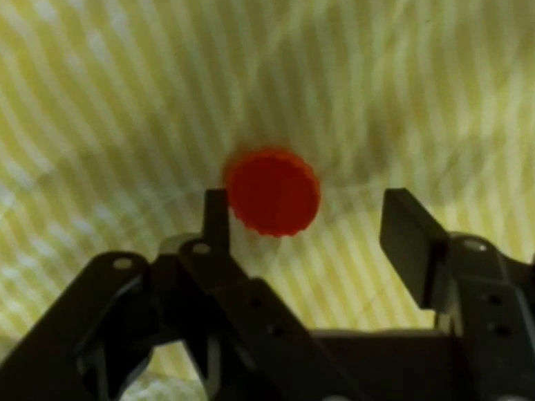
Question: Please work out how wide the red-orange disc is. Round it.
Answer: ~3cm

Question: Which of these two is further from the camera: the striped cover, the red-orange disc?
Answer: The red-orange disc

